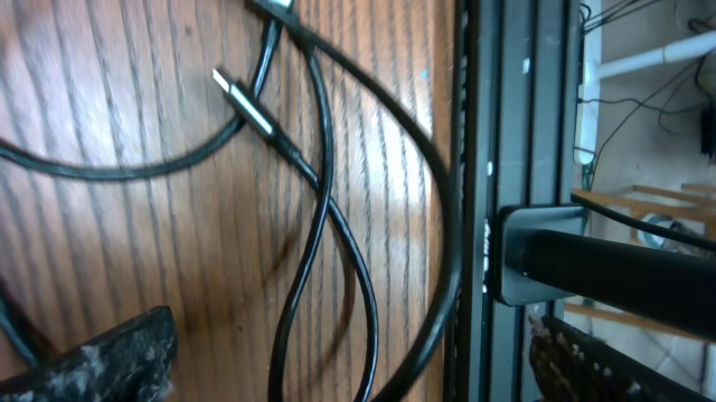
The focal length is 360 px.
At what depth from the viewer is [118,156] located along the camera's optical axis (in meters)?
0.128

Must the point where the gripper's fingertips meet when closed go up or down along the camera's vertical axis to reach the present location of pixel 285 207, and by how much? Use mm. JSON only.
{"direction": "up", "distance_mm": 32}

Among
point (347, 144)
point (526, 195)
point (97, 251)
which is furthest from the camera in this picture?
point (526, 195)

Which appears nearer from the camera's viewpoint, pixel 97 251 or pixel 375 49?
pixel 97 251

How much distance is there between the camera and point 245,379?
0.151 meters

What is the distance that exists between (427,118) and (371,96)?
0.098 feet

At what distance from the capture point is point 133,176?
0.428ft

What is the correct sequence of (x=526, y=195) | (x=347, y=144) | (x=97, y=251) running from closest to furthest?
(x=97, y=251), (x=347, y=144), (x=526, y=195)

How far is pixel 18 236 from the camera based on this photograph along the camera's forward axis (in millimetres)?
120

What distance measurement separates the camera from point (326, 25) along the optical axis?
150mm

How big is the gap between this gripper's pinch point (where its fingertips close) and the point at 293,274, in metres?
0.065

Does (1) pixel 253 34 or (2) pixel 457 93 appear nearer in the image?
(1) pixel 253 34

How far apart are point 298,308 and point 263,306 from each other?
1.5 cm

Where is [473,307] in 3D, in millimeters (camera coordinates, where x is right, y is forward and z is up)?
(55, 174, -51)

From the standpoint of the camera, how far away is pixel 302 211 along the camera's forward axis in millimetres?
154

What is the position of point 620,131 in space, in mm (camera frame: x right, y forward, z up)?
(958, 1322, 260)

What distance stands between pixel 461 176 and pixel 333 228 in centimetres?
6.7

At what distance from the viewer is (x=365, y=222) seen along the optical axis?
0.164m

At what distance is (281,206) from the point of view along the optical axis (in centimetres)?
15.0

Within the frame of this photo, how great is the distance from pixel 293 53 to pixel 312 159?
0.142 ft

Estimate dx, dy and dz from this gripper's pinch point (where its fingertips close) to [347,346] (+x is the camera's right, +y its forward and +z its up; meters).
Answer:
(-0.005, 0.071, -0.033)

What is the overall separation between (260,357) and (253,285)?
1.25 inches

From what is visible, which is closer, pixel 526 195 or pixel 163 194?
pixel 163 194

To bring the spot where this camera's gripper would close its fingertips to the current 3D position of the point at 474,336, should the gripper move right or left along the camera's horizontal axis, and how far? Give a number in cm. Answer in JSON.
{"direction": "right", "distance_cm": 5.7}

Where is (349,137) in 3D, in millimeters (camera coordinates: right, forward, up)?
(-4, 158, 28)

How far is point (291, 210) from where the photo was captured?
0.498 feet

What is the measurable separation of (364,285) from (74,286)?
10.8cm
